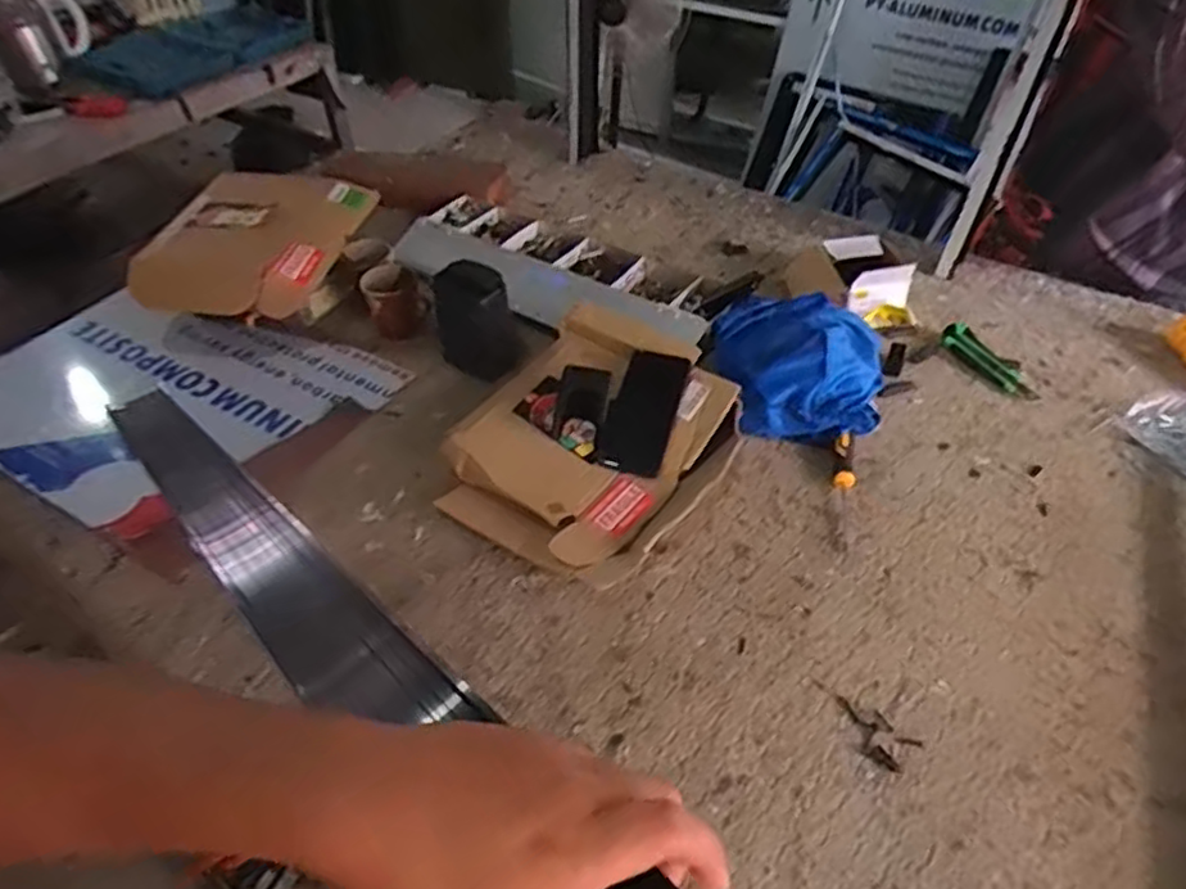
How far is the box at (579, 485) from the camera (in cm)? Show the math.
Edge pixels: (497, 545), (696, 346)
Actual size ≈ 33.3 cm
Size in the image = sqrt((696 - 497)^2 + (545 - 346)^2) = 281 px
Focal length ≈ 780 px
Distance from the camera = focal length * actual size / size in the image = 780 * 33.3 / 281 = 92.4 cm
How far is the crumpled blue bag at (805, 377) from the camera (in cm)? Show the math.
Edge pixels: (706, 365), (881, 365)
Actual size ≈ 22.9 cm
Size in the image = 881 - 706 = 175 px
Distance from the camera = focal length * actual size / size in the image = 780 * 22.9 / 175 = 102.1 cm
